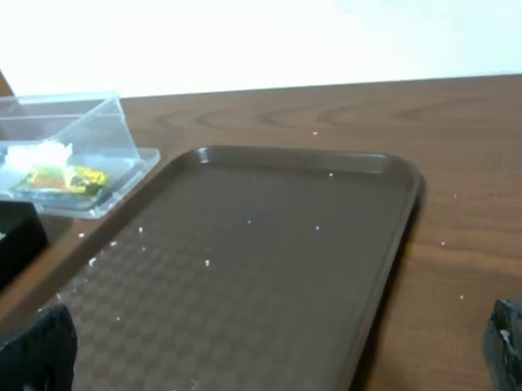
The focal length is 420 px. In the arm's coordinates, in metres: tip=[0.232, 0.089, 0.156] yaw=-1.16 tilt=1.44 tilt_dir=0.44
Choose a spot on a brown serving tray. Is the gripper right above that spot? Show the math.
Brown serving tray: at (220, 300)
Where the gripper would land: below the picture
Offset right in the picture ≈ -0.085 m
Offset up in the picture ≈ 0.169 m
Picture right, in the arm's axes = (cos(yaw), sin(yaw)) = (cos(-1.16), sin(-1.16)) = (0.399, -0.917)
Picture up, in the arm's axes = (-sin(yaw), cos(yaw)) = (0.917, 0.399)
Move = offset right * picture right + offset up * picture up = -0.085 * (0.399, -0.917) + 0.169 * (0.917, 0.399) = (0.121, 0.145) m
New position = tip + move = (0.232, 0.089) + (0.121, 0.145) = (0.353, 0.234) m
Distance to move = sqrt(0.121^2 + 0.145^2) = 0.189 m
Lined up (within 0.02 m)? 0.189 >= 0.02, so no
